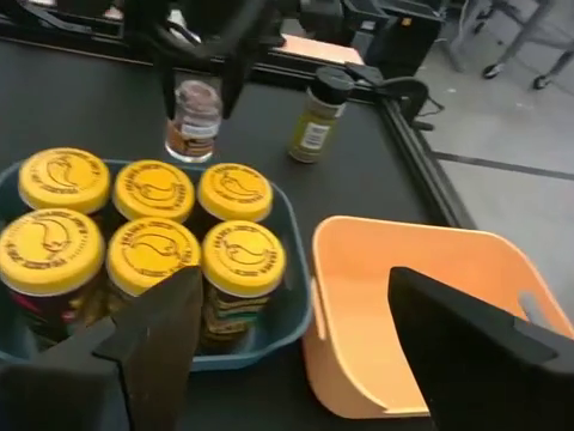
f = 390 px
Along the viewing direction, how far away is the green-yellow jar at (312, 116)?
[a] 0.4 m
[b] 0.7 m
a
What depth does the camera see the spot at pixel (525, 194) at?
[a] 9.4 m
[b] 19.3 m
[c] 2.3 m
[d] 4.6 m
c
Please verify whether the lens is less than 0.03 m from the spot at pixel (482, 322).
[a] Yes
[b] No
b
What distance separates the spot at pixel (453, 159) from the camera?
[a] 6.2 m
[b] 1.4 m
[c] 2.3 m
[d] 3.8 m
c
